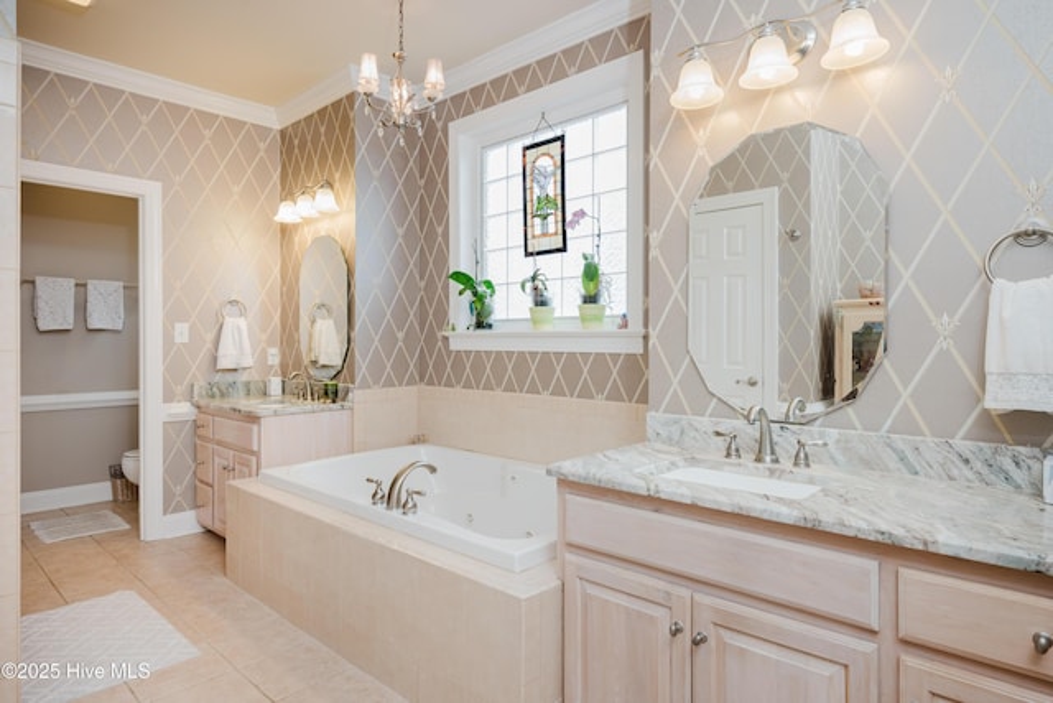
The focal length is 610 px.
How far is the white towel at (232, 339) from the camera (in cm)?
394.9
